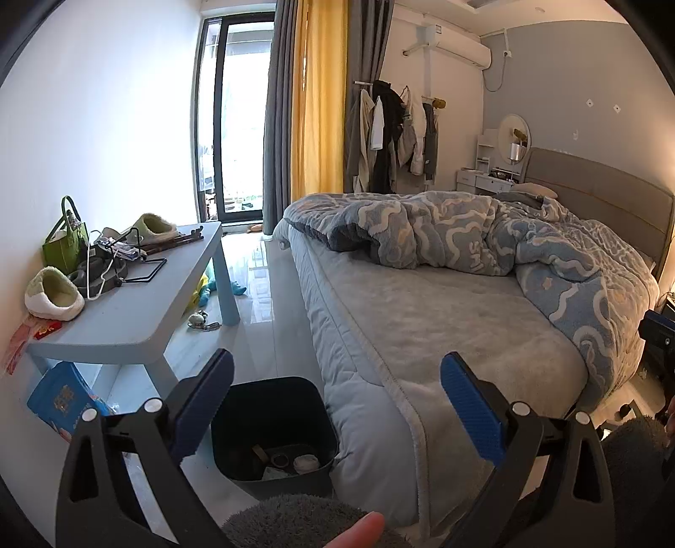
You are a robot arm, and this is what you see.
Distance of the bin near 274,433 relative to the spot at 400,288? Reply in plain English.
Roughly 49 cm.
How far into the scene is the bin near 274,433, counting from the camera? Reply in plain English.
Roughly 58 cm.
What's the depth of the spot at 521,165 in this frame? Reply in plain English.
Maybe 181 cm.
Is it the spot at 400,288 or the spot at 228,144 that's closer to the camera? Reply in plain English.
The spot at 400,288 is the nearer one.
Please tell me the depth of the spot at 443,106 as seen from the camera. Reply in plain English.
I'd estimate 193 cm.
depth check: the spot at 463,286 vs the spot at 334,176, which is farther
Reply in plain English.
The spot at 334,176, I'd say.
